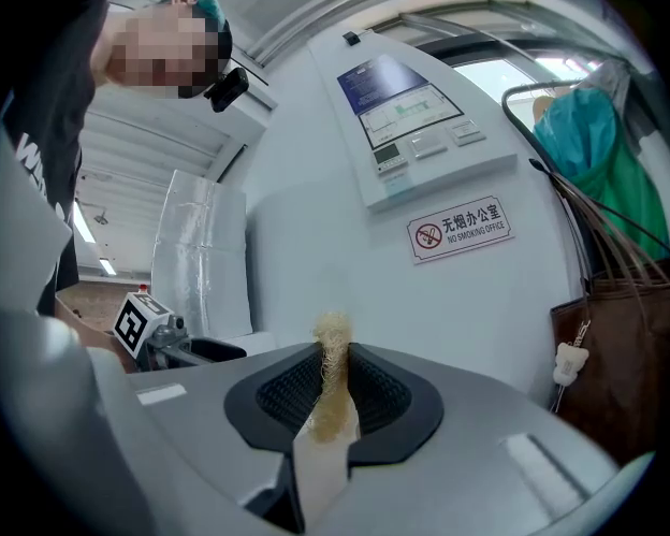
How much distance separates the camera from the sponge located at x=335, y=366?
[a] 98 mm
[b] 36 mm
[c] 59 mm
[a] 98 mm

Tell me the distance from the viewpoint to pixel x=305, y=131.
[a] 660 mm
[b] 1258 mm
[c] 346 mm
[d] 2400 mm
[a] 660 mm

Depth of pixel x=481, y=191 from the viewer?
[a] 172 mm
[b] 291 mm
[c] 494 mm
[b] 291 mm

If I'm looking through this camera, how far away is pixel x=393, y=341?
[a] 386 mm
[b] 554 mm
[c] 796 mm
[a] 386 mm

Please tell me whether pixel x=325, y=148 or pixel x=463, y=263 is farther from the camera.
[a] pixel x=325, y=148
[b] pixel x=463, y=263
[a] pixel x=325, y=148

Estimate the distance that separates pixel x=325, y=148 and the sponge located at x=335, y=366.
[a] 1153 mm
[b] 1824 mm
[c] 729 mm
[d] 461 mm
[c] 729 mm

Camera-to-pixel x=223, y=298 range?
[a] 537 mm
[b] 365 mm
[a] 537 mm

